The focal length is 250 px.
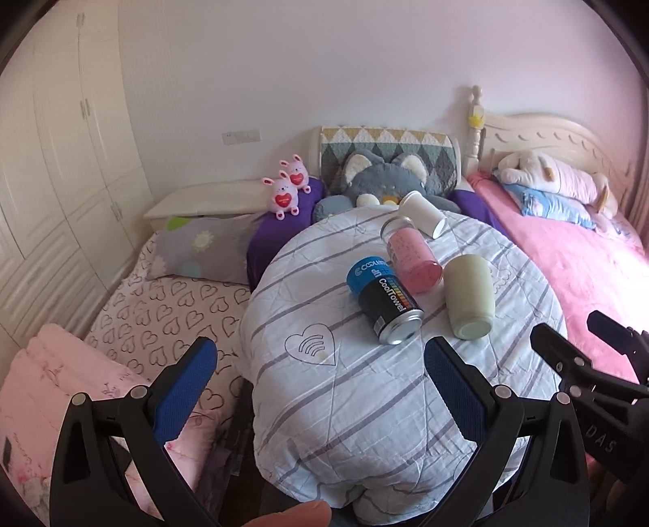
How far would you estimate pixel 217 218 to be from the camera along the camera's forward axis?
117.6 centimetres

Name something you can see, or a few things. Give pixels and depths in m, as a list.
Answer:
- round table (365, 385): 0.262 m

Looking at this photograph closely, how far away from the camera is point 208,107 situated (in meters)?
1.177

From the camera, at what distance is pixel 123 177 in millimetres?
1331

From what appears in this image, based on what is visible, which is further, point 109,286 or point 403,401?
point 109,286

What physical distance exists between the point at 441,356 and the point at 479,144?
1420 millimetres

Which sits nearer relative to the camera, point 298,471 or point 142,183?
point 298,471

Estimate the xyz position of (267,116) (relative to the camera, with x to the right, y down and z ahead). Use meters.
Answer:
(-0.286, -0.833, 1.191)

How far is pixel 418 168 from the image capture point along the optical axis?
96.8 cm

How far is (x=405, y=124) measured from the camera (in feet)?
3.585

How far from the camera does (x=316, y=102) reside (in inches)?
43.45

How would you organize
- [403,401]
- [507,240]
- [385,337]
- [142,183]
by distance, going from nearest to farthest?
[403,401], [385,337], [507,240], [142,183]

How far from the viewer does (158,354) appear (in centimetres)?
76.5

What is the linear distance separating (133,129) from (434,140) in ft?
6.667

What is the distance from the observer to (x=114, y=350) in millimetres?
761

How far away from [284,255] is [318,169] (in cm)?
80.2

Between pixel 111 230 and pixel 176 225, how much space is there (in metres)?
0.733

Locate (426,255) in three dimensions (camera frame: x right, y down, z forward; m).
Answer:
(0.155, -0.016, 0.339)
